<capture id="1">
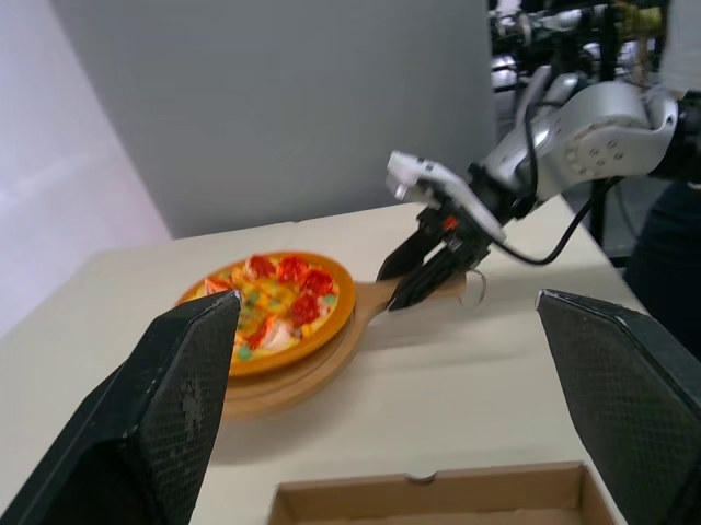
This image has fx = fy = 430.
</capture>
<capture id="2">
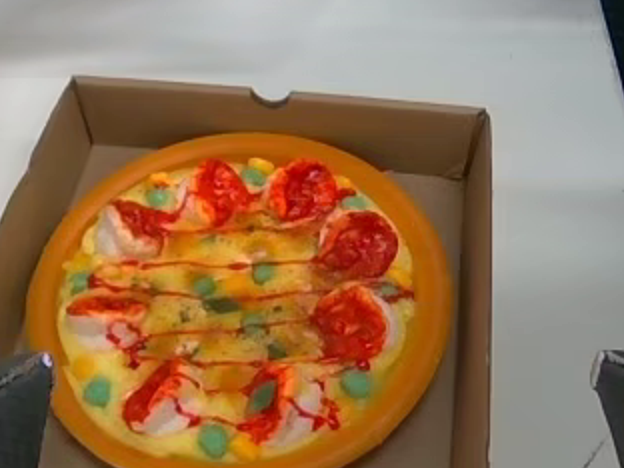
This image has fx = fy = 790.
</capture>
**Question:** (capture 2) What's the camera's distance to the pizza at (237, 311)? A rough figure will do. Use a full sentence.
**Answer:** Seen from the camera, the pizza at (237, 311) lies at a depth of 30 cm.

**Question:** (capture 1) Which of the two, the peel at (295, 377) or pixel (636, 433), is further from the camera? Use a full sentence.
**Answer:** Of the two, the peel at (295, 377) and pixel (636, 433), the farther is the peel at (295, 377).

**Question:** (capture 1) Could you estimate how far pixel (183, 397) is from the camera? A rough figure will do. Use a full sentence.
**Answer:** The distance between the lens and pixel (183, 397) is 7 cm.

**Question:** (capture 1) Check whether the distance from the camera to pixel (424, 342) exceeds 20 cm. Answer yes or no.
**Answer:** Yes.

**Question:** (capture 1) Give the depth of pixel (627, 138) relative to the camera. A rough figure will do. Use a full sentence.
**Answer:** Looking through the camera, pixel (627, 138) is about 30 cm away.

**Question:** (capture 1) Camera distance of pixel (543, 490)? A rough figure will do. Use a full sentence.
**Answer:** Relative to the camera, pixel (543, 490) sits at a depth of 25 cm.

